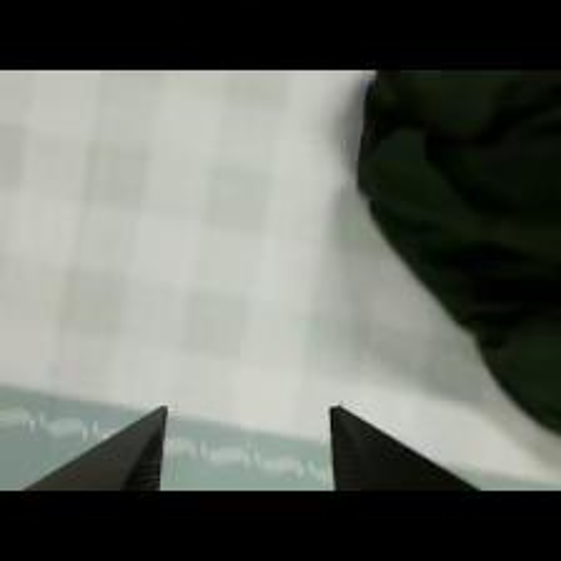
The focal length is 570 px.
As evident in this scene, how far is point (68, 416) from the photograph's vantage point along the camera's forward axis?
0.39m

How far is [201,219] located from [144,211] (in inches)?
1.54

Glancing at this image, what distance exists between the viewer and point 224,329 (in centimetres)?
38.8

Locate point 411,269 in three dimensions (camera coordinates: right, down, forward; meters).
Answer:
(0.114, -0.029, 0.388)

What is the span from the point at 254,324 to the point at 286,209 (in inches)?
3.20

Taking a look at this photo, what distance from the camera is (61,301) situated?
38.5cm

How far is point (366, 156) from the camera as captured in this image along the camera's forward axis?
1.233 feet

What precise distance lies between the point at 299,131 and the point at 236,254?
93 millimetres

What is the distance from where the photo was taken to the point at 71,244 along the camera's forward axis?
38.5 centimetres

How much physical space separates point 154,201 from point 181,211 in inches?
0.78

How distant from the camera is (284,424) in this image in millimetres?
389

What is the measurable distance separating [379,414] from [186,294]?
0.507 ft

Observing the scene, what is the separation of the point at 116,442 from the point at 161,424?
24 mm

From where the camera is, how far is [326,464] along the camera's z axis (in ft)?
1.28

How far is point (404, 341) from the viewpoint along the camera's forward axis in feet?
1.29

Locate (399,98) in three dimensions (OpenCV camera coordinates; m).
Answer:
(0.100, -0.137, 0.369)

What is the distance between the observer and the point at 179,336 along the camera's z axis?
387 millimetres

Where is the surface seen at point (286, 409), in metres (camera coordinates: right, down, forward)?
(0.029, 0.066, 0.389)
